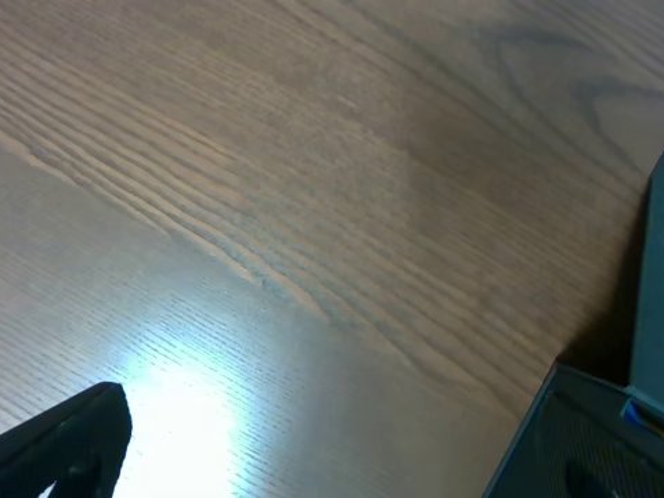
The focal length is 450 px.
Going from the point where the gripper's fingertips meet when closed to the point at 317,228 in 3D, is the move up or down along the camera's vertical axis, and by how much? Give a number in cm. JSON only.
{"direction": "up", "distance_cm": 4.9}

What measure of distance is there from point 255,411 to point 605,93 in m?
0.368

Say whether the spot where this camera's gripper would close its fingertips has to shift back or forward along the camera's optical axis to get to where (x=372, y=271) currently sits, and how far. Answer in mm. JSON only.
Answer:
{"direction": "forward", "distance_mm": 248}

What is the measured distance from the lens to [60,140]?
0.342 meters

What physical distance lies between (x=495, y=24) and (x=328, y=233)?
211 millimetres

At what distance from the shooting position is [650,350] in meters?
0.278

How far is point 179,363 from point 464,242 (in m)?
0.236

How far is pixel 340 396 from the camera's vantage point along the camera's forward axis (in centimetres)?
34.0

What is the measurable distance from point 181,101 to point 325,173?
0.124m

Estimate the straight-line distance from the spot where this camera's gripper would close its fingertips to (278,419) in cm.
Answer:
26.4

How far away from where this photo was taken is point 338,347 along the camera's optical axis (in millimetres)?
341

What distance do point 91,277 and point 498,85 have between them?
13.66 inches

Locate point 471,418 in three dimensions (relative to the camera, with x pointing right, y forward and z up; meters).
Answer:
(0.106, 0.342, -0.129)

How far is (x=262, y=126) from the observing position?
0.345 m

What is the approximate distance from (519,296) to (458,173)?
0.347 ft

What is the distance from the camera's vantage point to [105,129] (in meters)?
0.343

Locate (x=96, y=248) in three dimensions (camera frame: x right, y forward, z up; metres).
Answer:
(-0.180, 0.340, 0.000)

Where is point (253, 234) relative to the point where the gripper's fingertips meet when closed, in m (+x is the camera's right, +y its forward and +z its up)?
(-0.058, 0.247, 0.045)

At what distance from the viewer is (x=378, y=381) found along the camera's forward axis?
0.341 m

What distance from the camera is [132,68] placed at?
34.5 cm

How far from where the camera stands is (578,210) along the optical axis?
1.143 feet

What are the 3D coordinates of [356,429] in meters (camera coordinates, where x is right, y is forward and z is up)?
(0.018, 0.340, -0.137)
